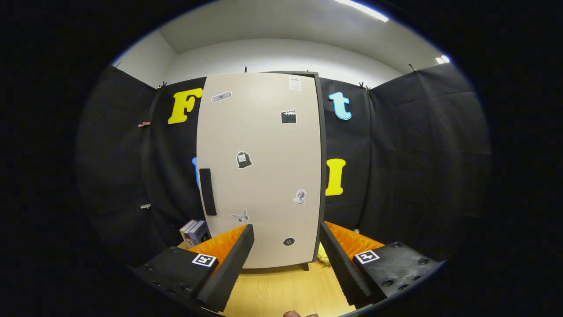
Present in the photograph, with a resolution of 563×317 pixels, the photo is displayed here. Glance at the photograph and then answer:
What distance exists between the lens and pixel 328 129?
3.021ft

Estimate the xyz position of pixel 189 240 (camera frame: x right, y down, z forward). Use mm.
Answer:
(-458, 423, 493)

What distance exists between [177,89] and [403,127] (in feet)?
5.448

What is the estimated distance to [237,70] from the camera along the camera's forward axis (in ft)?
2.945

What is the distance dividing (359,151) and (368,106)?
430 mm

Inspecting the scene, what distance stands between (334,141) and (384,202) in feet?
2.017

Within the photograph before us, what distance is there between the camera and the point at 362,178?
38.11 inches

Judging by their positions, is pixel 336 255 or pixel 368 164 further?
pixel 368 164

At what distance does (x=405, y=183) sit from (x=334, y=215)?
1.924 ft

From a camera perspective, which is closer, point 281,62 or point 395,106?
point 395,106

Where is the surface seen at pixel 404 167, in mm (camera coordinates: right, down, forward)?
(739, 20, 656)

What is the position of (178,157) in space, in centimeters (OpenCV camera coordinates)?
(-71.6, -5.0, 78.9)

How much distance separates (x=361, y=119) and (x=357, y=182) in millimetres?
548

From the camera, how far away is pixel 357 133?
936 millimetres

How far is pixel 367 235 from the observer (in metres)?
0.883

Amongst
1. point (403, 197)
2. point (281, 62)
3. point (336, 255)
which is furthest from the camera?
point (281, 62)

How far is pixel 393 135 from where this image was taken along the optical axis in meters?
0.728

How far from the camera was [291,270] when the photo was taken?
48.1 cm

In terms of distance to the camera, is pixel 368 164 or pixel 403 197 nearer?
pixel 403 197

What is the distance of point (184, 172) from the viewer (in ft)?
2.620

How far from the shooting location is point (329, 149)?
0.935 metres

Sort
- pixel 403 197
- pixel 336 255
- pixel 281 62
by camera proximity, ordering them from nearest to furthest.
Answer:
pixel 336 255 < pixel 403 197 < pixel 281 62

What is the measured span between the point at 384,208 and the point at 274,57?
1630mm
